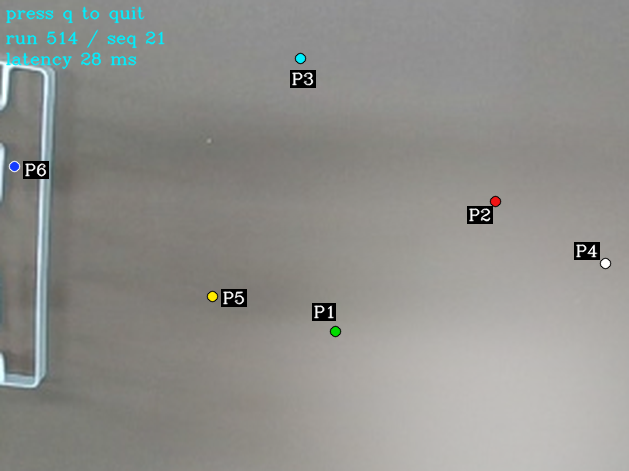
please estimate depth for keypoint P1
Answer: 0.607 meters
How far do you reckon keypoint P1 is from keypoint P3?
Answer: 0.192 meters
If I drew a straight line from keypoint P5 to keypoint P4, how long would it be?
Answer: 0.275 meters
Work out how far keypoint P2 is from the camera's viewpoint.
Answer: 0.571 meters
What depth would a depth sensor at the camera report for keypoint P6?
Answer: 0.585 meters
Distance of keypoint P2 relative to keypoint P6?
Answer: 0.324 meters
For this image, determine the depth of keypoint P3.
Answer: 0.551 meters
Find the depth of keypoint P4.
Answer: 0.579 meters
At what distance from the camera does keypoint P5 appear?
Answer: 0.604 meters
